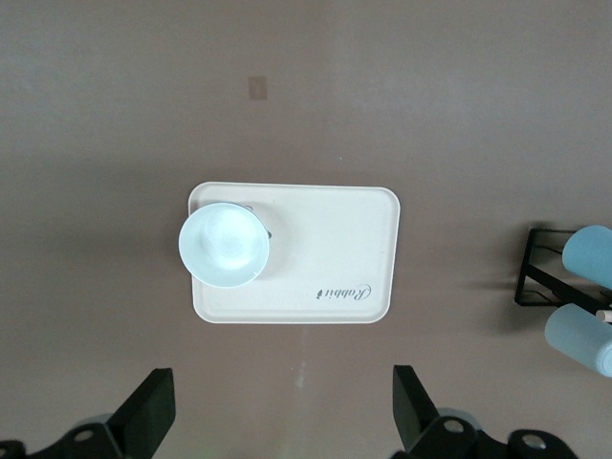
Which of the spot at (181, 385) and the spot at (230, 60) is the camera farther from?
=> The spot at (181, 385) is farther.
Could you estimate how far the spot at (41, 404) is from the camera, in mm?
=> Looks like 599 millimeters.
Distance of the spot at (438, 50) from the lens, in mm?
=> The depth is 501 millimeters.
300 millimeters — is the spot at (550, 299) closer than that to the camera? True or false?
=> false
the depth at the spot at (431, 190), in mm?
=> Close to 554 millimeters.
